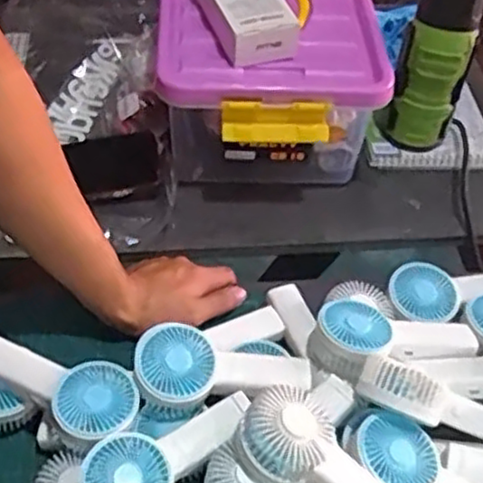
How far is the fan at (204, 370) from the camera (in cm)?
56.6
